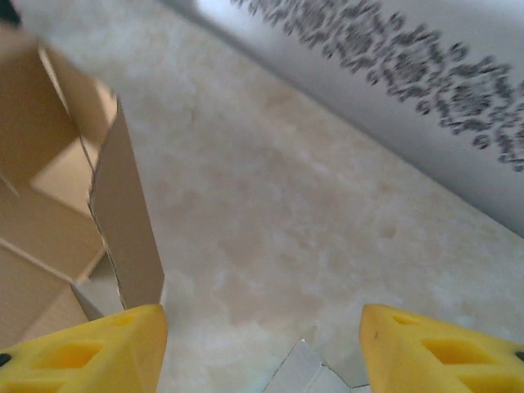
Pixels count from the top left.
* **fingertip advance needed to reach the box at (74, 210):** 16.5 centimeters
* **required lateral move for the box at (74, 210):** Left
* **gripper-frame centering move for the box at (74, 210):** Left by 15.4 centimeters / down by 5.0 centimeters
